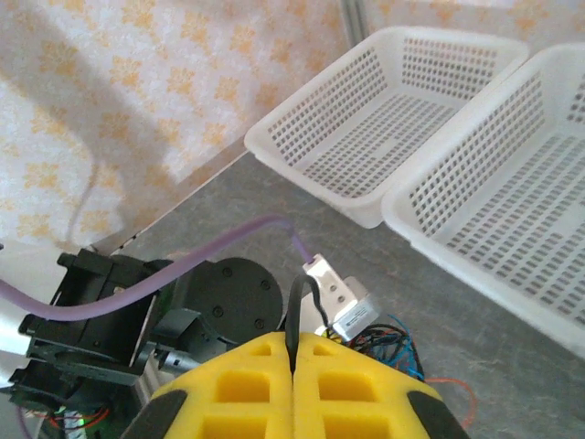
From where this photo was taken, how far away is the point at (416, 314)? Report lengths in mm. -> 401 mm
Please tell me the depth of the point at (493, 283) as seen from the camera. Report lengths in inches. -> 11.4 in
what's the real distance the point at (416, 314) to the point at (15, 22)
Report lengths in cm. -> 64.3 cm
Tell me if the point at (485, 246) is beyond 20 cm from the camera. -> yes
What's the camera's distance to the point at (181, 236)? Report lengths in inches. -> 24.3 in
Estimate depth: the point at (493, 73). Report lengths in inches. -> 20.2 in
